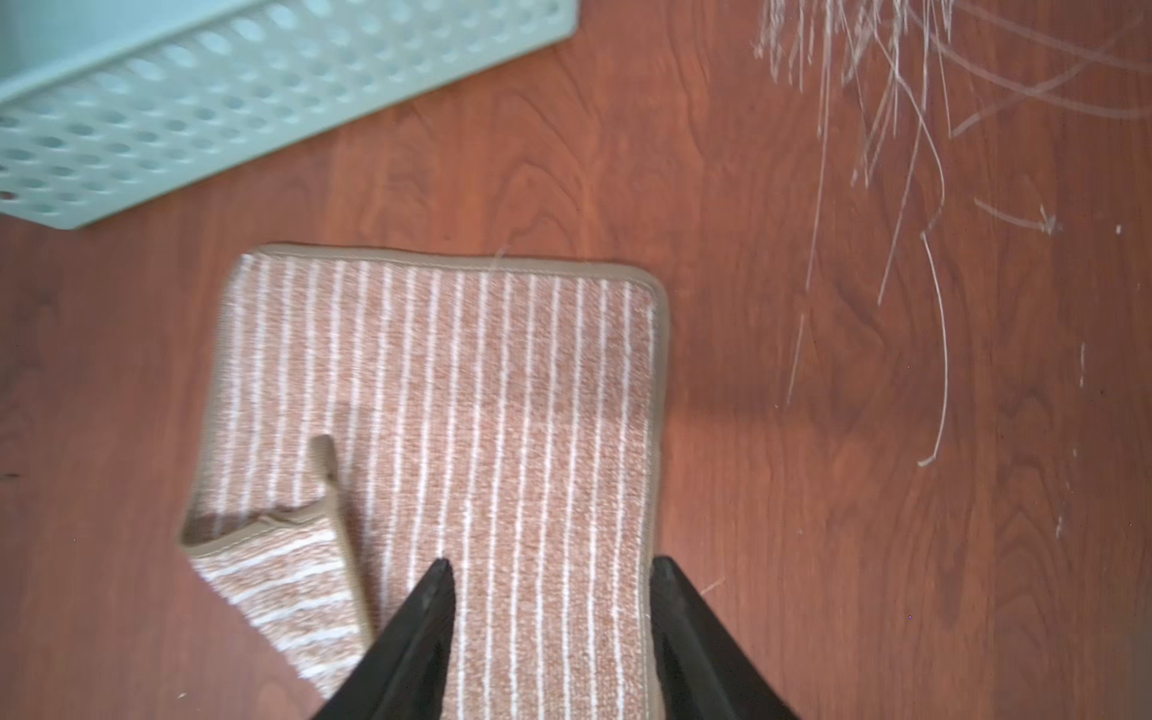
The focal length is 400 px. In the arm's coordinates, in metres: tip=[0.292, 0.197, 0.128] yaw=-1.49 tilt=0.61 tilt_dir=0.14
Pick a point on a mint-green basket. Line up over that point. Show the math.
Mint-green basket: pixel (150, 93)
Spot straight below the gripper: (573, 496)
Gap right in the picture ~ -0.182 m
Gap up in the picture ~ 0.164 m
Picture right, in the arm's axes = (cos(yaw), sin(yaw)) = (cos(-1.49), sin(-1.49)) = (0.081, -0.997)
Picture up, in the arm's axes = (-sin(yaw), cos(yaw)) = (0.997, 0.081)
Move = gap right * picture right + gap up * picture up = -0.182 * (0.081, -0.997) + 0.164 * (0.997, 0.081) = (0.149, 0.195) m
Goal = tip + move = (0.292, 0.197) + (0.149, 0.195) = (0.441, 0.392) m
Length of the move = sqrt(0.149**2 + 0.195**2) = 0.245 m
Lined up before moving (within 0.02 m)? 0.245 >= 0.02, so no
